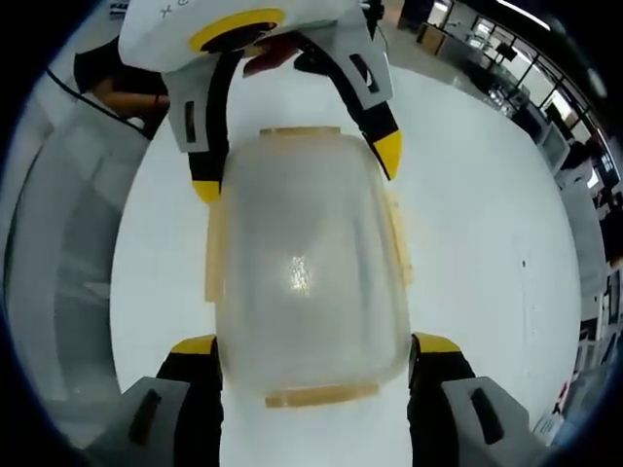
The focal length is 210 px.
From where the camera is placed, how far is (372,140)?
0.110m

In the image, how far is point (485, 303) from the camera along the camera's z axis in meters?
0.178

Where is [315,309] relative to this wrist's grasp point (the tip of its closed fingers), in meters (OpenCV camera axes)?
(-0.010, -0.004, 0.017)

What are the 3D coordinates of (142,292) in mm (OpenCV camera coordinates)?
(-180, 56, 156)

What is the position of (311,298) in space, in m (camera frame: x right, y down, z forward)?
(-0.002, 0.043, 0.147)

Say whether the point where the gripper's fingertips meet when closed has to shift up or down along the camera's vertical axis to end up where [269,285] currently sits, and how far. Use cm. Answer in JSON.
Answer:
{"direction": "up", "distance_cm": 2.1}

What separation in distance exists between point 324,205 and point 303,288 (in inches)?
2.69

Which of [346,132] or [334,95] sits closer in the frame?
[346,132]

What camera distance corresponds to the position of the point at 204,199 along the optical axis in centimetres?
13.9

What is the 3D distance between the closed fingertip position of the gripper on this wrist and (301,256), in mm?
55

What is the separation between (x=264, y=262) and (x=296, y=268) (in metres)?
0.025

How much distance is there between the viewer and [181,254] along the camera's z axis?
0.569 ft

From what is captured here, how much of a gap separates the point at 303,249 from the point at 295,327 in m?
0.059

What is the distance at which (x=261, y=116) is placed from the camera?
0.240 meters

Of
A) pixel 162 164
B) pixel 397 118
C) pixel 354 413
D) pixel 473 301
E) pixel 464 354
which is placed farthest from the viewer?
pixel 397 118

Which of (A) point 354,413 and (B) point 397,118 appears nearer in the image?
(A) point 354,413

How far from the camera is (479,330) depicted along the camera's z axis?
0.167 meters

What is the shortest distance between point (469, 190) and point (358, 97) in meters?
0.244

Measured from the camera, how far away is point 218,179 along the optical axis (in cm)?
12.8

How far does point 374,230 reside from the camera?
166mm

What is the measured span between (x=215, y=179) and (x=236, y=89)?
260mm

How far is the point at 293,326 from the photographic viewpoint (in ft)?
0.458

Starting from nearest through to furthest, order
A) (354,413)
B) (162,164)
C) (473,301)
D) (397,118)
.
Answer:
(354,413)
(473,301)
(162,164)
(397,118)

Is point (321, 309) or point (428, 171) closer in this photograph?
point (321, 309)

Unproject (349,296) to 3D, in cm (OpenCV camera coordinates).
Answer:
(2.6, 4.3, 14.9)

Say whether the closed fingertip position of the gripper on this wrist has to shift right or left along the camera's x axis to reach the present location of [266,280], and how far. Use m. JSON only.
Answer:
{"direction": "left", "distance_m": 0.047}

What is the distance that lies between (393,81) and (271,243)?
416mm
